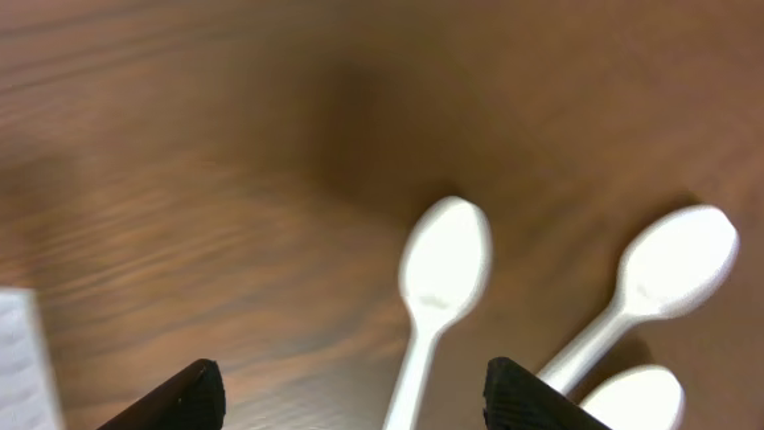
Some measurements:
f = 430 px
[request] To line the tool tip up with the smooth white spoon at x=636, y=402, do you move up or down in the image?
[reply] down
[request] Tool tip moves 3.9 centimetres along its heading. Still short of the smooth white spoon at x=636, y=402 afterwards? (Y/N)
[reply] Y
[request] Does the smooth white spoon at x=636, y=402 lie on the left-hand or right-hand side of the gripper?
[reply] right
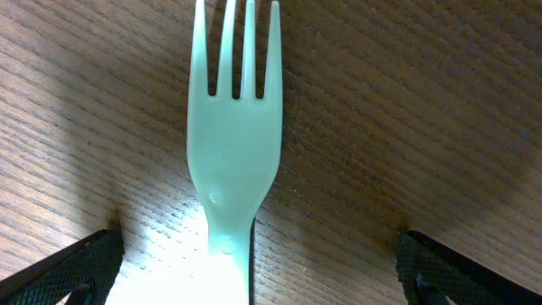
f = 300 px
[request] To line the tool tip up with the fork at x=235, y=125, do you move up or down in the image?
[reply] up
